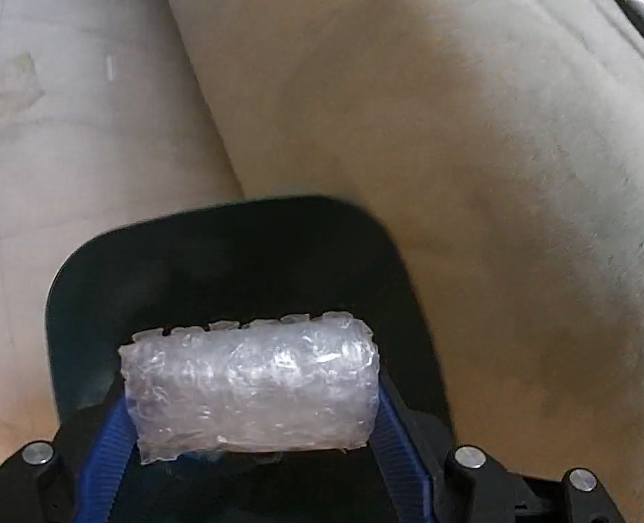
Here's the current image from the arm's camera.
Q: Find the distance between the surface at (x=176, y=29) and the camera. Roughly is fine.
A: 26 inches
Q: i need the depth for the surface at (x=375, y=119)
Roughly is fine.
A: 10 inches
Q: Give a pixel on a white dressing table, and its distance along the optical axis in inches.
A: no white dressing table in this image
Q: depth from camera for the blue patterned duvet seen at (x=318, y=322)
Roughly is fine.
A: can't see any blue patterned duvet
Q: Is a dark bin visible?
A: yes
